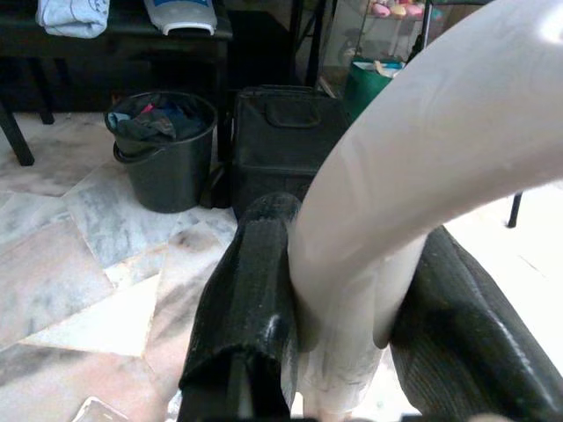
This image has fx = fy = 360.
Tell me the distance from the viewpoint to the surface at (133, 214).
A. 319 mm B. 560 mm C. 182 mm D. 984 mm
D

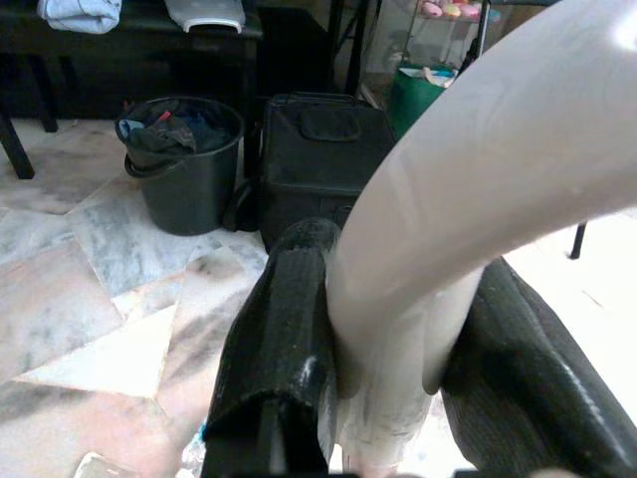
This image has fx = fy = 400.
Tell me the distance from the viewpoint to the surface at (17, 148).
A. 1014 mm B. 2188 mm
A

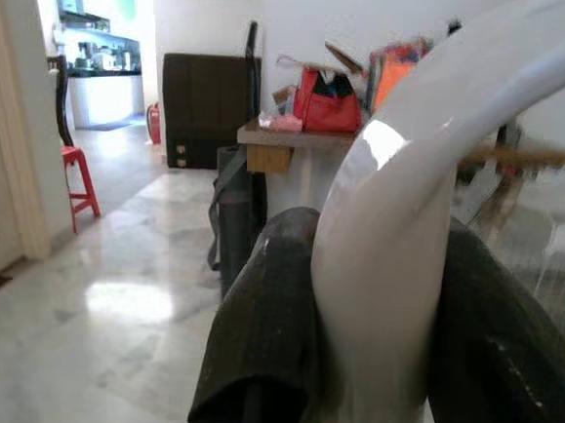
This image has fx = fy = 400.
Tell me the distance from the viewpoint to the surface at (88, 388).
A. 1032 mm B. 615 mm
A

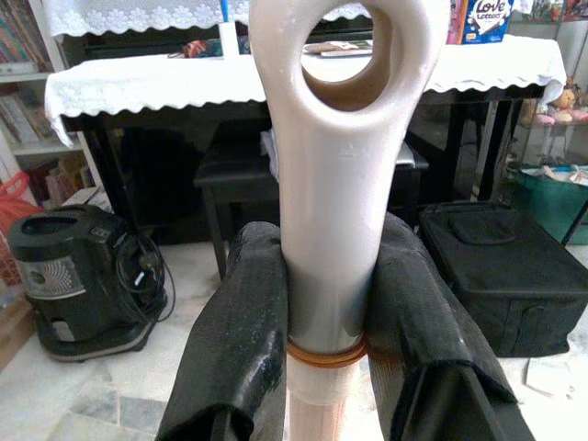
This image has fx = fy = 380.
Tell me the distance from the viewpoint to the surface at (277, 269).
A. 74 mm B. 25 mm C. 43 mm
A

